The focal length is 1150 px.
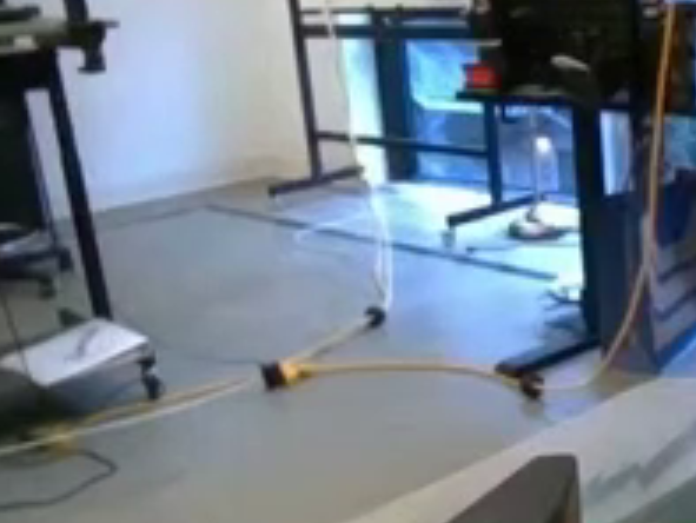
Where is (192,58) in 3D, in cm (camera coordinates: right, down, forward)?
(-59.0, -82.2, 502.0)

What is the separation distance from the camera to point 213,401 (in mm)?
3178

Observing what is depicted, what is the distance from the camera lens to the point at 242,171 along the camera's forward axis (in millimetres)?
5189

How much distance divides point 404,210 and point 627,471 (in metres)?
4.34

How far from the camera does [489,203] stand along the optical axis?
451.7 cm

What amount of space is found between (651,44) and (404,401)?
1125 mm

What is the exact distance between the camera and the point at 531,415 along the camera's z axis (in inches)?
107.94

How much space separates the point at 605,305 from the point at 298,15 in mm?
2496

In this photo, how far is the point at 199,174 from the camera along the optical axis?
5.14 meters

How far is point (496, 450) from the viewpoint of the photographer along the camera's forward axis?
2598 millimetres

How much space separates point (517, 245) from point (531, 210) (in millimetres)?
258

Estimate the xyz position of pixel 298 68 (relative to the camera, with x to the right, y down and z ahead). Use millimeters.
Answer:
(-182, -832, 5235)

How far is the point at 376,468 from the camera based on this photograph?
2.60 meters

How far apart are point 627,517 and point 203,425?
104.44 inches

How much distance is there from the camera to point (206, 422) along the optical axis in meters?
3.04

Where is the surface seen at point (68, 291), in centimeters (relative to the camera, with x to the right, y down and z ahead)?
(-82.2, 9.9, 386.5)

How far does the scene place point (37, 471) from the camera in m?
2.88
